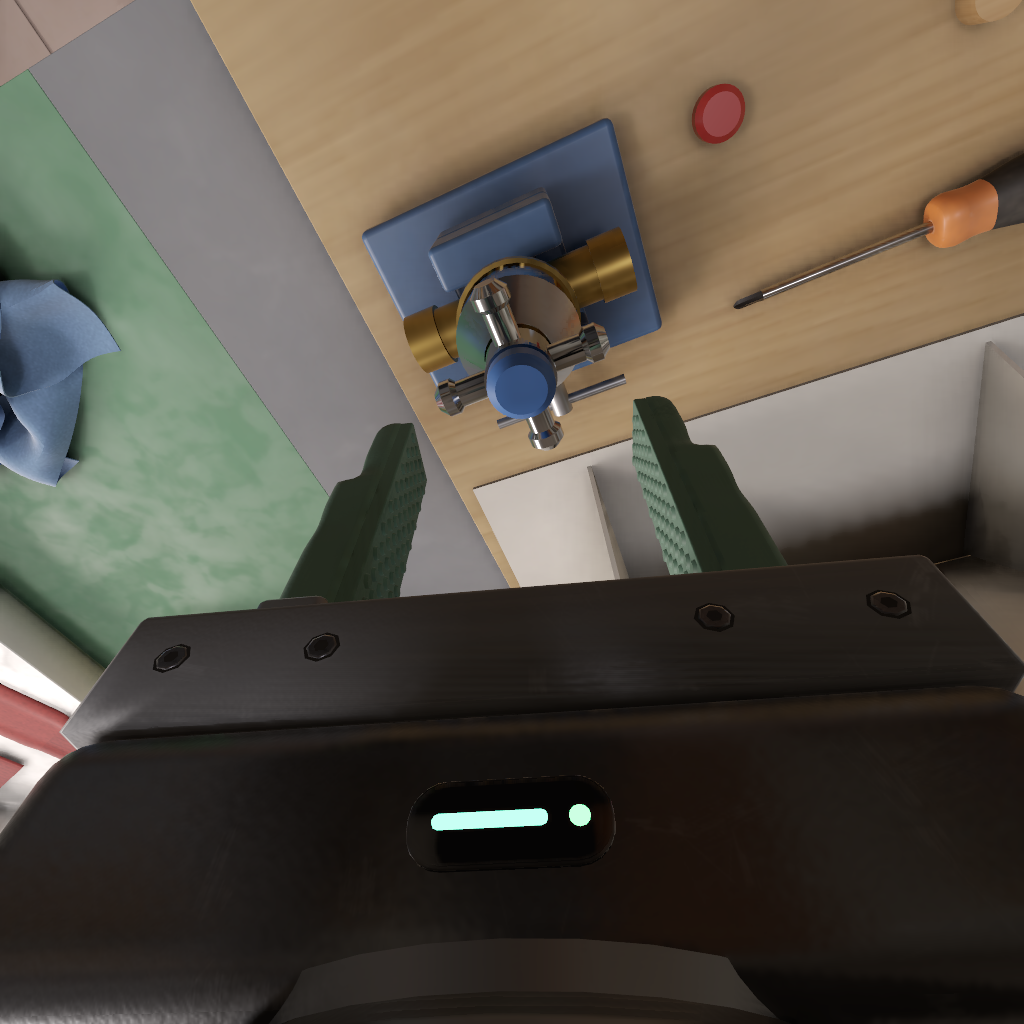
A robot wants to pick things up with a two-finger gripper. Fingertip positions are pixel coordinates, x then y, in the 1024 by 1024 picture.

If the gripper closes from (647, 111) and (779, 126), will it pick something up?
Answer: Yes

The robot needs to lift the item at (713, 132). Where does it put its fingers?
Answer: [[708, 168], [722, 54]]

